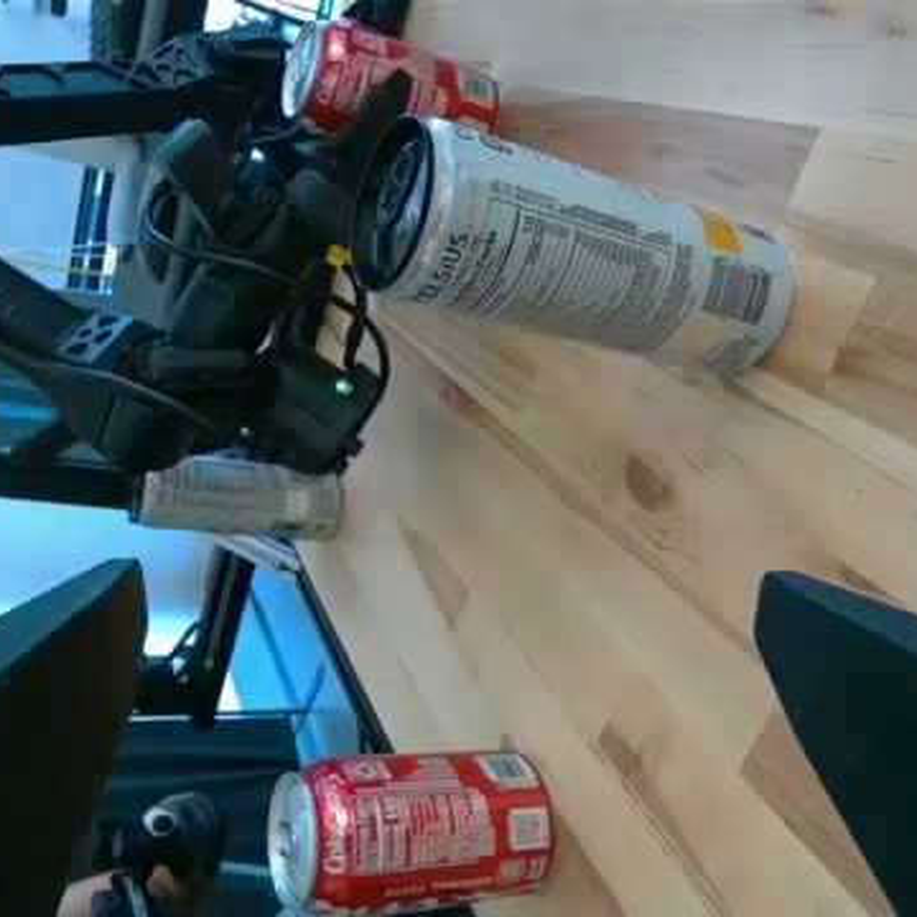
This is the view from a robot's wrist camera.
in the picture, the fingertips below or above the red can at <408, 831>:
Above.
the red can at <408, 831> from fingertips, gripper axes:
Left by 0.003 m; down by 0.214 m; forward by 0.175 m.
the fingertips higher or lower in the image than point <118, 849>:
Higher.
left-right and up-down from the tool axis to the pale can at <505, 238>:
Right by 0.024 m; up by 0.031 m.
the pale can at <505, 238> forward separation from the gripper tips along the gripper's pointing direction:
0.161 m.
